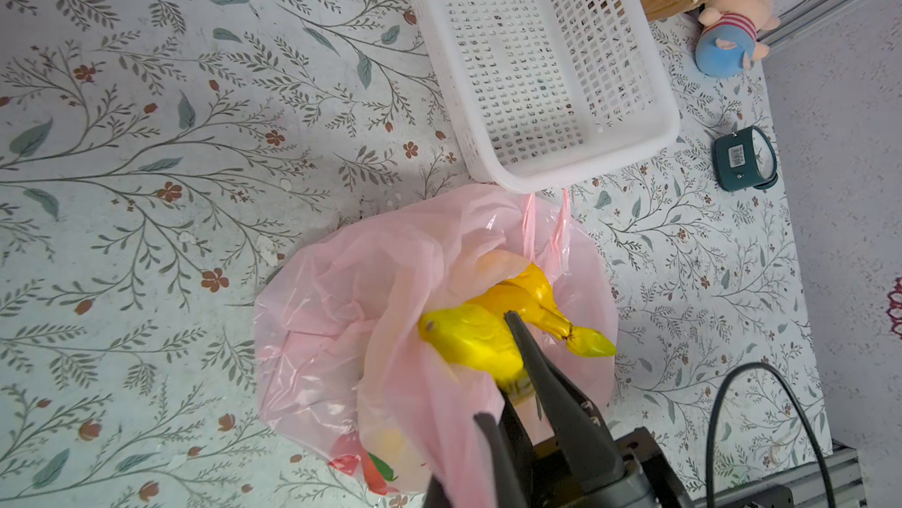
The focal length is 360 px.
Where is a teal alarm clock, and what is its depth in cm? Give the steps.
Location: (742, 152)
Edge pixels: (715, 168), (775, 153)
Size in the image = √((775 - 715)² + (168 - 153)²) = 62 px
Actual size ≈ 9.5 cm
Depth = focal length · actual size / size in the image = 360 · 9.5 / 62 = 55.2 cm
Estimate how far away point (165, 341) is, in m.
0.28
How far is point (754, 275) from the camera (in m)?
0.57
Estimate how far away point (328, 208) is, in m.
0.34
